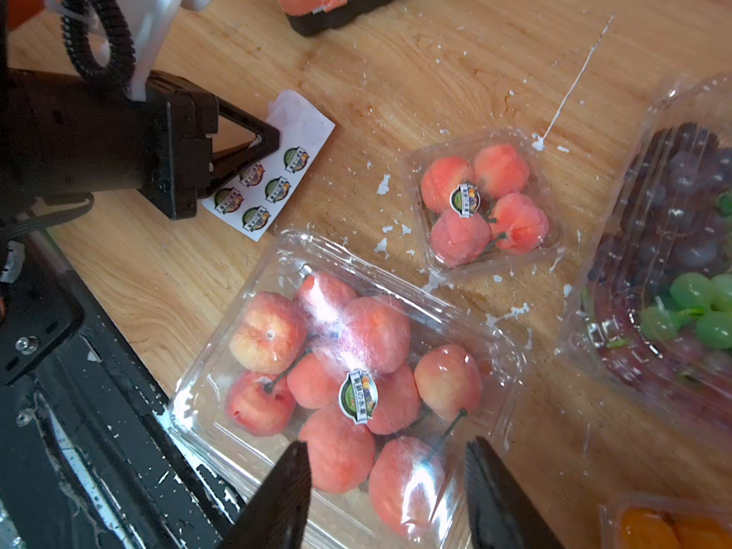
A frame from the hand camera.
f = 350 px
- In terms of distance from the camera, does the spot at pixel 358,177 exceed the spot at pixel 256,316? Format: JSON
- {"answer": true}
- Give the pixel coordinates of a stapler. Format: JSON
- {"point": null}
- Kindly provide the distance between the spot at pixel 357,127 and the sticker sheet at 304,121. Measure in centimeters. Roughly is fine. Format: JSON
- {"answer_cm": 5}
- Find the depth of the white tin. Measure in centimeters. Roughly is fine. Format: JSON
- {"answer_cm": null}
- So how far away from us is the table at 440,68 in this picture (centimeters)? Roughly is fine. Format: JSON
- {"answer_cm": 33}
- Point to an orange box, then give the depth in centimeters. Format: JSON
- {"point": [681, 543], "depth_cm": 18}
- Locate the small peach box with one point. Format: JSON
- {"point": [483, 201]}
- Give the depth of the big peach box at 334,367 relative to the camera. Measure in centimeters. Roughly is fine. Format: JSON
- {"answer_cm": 20}
